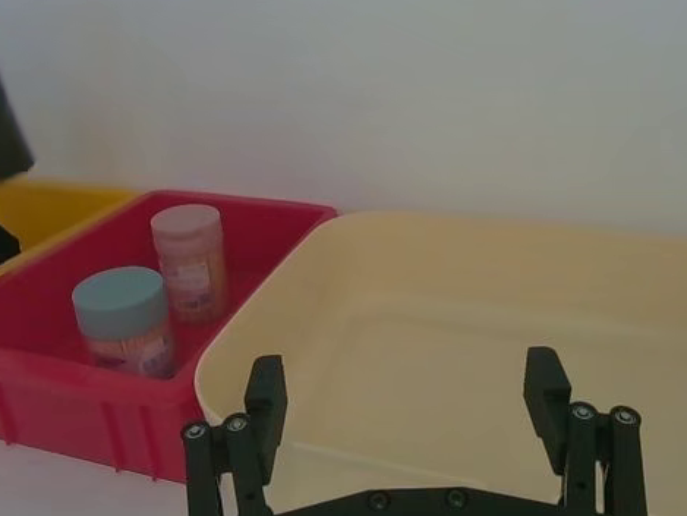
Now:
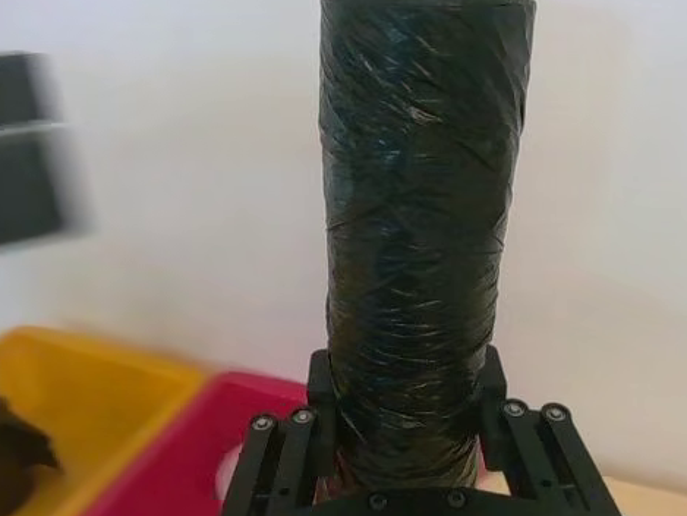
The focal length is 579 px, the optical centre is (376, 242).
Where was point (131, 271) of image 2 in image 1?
[76, 120]
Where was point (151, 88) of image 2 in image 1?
out of view
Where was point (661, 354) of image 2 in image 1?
[441, 115]
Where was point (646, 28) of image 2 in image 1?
out of view
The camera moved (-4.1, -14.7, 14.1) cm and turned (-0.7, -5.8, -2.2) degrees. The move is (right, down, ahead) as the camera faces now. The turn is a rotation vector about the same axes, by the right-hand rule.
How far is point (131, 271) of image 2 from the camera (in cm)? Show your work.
Match in image 1: (76, 120)
Lens distortion: small
Corrected for the turn = (76, 120) rotated by (0.7, 5.8, 2.2) degrees = (151, 108)
Shift in y = 108 - 271 = -163 px
Pixels from centre = 108 - 242 = -134 px
Depth = (focal length × move down - pixels from centre × move ahead) / shift = (579 × (-14.7) - (-134) × 14.1) / (-163) = (-8511.3 - (-1889.4)) / (-163) = -6621.9 / (-163) = 40.6 cm
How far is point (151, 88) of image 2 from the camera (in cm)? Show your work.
Match in image 1: out of view, so can't triangulate
Depth ≈ 31.5 cm
